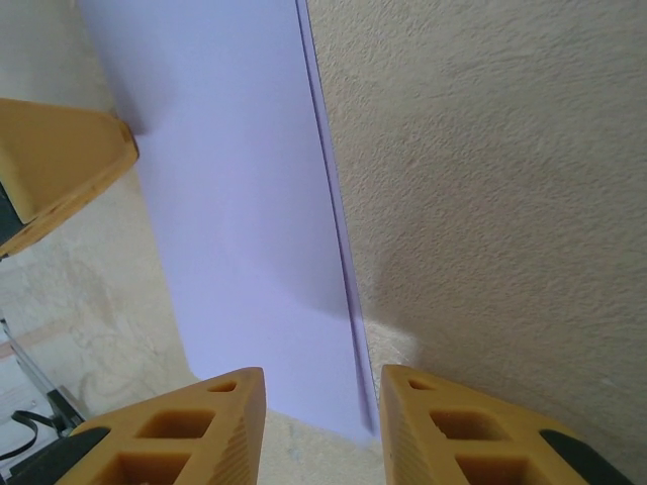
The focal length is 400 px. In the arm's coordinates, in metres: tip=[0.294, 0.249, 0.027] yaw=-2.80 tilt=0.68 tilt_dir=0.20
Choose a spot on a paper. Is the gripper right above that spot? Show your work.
Paper: at (214, 80)
Where the gripper would land: (363, 349)
Error right in the picture ~ -0.050 m
Error up in the picture ~ 0.066 m
Picture right, in the arm's axes = (cos(yaw), sin(yaw)) = (cos(-2.80), sin(-2.80)) = (-0.942, -0.335)
Picture up, in the arm's axes = (-sin(yaw), cos(yaw)) = (0.335, -0.942)
Move = error right * picture right + error up * picture up = -0.050 * (-0.942, -0.335) + 0.066 * (0.335, -0.942) = (0.069, -0.045) m
Goal = tip + move = (0.294, 0.249) + (0.069, -0.045) = (0.363, 0.204) m
Length of the move = sqrt(0.069**2 + (-0.045)**2) = 0.082 m
Lined up (within 0.02 m)? 0.082 >= 0.02, so no
